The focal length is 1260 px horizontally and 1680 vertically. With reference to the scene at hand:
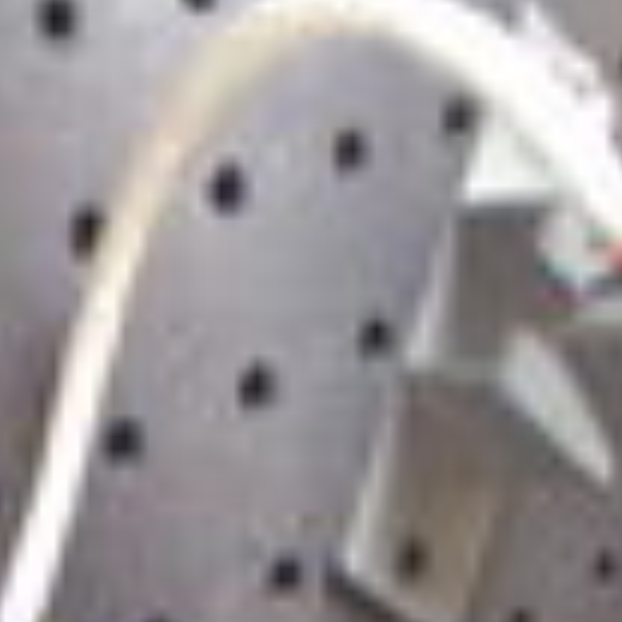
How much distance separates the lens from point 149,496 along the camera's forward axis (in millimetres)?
188

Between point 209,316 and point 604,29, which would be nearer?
point 209,316

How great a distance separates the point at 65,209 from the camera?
0.587 feet

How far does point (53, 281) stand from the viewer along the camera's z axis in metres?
0.18

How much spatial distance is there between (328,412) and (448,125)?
50 millimetres

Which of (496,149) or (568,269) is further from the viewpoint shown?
(496,149)

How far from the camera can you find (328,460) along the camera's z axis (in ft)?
0.68

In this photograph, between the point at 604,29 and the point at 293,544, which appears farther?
the point at 604,29

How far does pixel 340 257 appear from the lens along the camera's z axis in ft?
0.68

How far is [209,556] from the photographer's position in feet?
0.64

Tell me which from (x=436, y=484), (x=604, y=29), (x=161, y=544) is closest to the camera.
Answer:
(x=161, y=544)

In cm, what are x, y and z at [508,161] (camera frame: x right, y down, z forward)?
(3.5, -2.0, 22.1)

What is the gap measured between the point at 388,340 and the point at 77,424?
0.217ft

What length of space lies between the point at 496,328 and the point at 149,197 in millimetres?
79

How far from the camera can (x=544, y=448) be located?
0.659 ft

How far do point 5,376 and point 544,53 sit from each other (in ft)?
0.35

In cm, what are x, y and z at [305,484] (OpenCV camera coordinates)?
(-0.1, 2.1, 20.3)

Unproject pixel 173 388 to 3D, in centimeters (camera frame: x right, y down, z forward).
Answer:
(-2.1, 0.9, 18.9)

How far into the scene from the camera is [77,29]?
0.591 feet

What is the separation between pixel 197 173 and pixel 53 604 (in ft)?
0.17

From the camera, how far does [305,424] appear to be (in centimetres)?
20.3

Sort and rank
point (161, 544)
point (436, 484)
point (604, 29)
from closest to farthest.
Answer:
point (161, 544) → point (436, 484) → point (604, 29)
